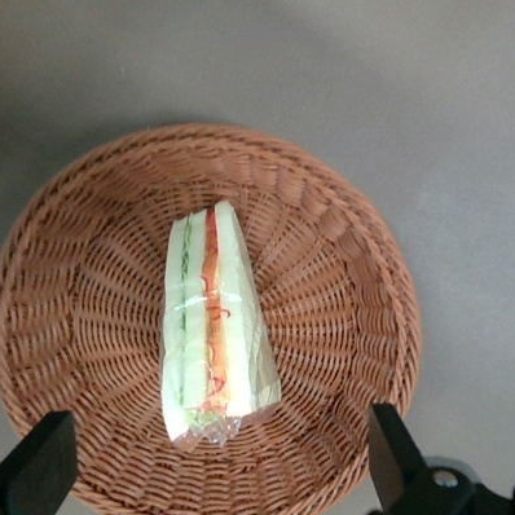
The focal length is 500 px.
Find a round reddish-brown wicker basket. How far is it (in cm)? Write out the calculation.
Location: (74, 249)
Edge pixels: (88, 503), (316, 161)
Size in pixels = √((316 − 88)² + (503 − 161)²) = 411 px
True size ≈ 29.1 cm
Distance from the camera = focal length × true size ÷ size in pixels = 500 × 29.1 ÷ 411 = 35.4 cm
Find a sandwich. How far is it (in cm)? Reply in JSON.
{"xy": [215, 320], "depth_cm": 29.1}
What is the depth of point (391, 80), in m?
0.367
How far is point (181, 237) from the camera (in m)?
0.340
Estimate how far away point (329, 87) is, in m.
0.367
